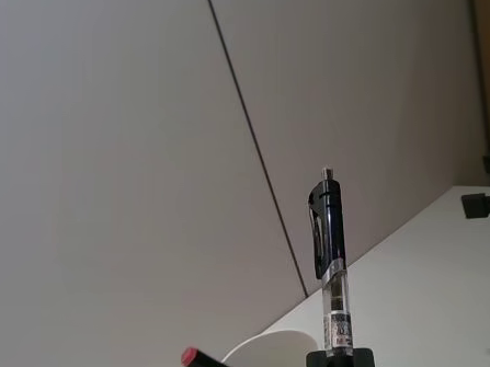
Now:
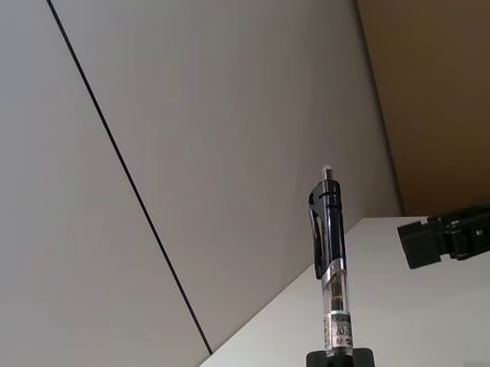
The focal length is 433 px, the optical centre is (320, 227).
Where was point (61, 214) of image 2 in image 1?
[195, 156]
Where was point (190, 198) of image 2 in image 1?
[299, 153]
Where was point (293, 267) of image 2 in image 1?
[383, 228]
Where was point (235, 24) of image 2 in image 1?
out of view
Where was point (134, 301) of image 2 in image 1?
[246, 241]
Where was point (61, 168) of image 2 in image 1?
[198, 115]
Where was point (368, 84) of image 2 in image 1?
[472, 52]
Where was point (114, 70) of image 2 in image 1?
[245, 29]
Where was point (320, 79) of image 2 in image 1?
[425, 45]
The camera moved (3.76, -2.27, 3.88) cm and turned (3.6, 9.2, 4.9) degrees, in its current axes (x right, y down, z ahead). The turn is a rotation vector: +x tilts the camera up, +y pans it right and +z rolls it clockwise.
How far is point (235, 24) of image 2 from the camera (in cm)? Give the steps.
In image 1: out of view, so can't triangulate
Depth by eye: about 64.5 cm
